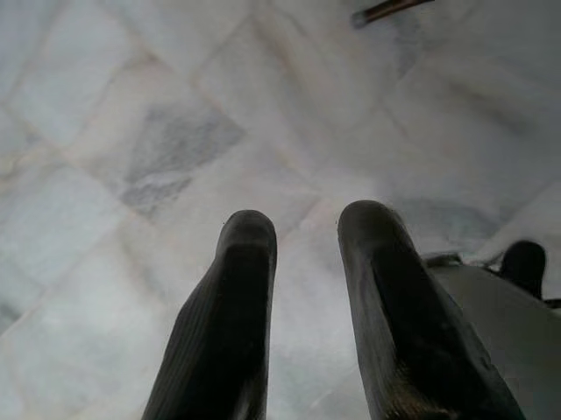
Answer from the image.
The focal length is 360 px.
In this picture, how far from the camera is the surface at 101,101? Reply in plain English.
Around 0.676 m.
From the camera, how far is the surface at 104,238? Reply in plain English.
Approximately 0.688 m.
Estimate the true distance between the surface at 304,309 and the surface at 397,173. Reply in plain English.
0.308 m or so.
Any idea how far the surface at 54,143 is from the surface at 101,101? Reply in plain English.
The distance is about 0.122 m.
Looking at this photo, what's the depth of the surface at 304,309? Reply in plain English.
Its depth is about 0.678 m.
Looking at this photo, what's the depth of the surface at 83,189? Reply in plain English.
Approximately 0.685 m.
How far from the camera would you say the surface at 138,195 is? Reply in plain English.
The camera is 0.681 m from the surface at 138,195.
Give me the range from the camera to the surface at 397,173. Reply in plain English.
The surface at 397,173 sits about 0.659 m away.
